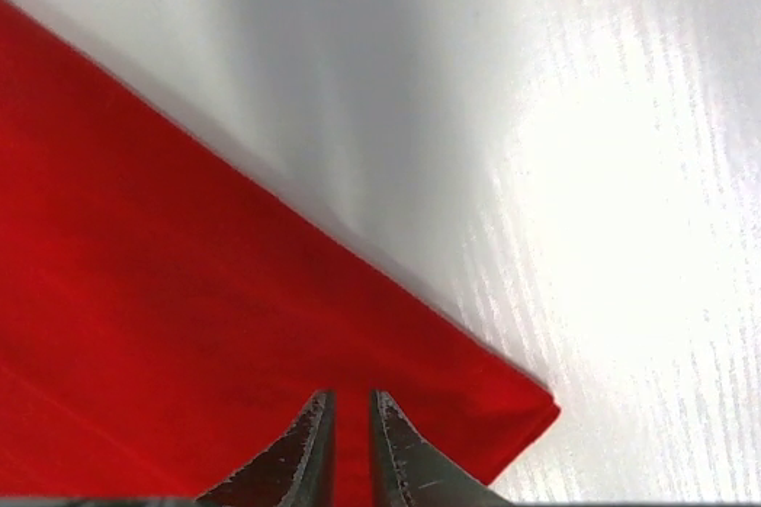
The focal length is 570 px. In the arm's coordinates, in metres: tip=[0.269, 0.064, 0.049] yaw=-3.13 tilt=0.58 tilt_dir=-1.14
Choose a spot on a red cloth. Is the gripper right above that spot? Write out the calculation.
Red cloth: at (114, 315)
Spot straight below the gripper: (377, 347)
Gap right in the picture ≈ -0.097 m
Gap up in the picture ≈ 0.003 m
Picture right, in the arm's axes = (cos(yaw), sin(yaw)) = (cos(-3.13), sin(-3.13)) = (-1.000, -0.012)
Picture up, in the arm's axes = (-sin(yaw), cos(yaw)) = (0.012, -1.000)
Move = gap right * picture right + gap up * picture up = -0.097 * (-1.000, -0.012) + 0.003 * (0.012, -1.000) = (0.097, -0.002) m
Goal = tip + move = (0.269, 0.064) + (0.097, -0.002) = (0.366, 0.062) m
Distance to move = sqrt(0.097^2 + (-0.002)^2) = 0.097 m
Lined up (within 0.02 m)? 0.097 >= 0.02, so no
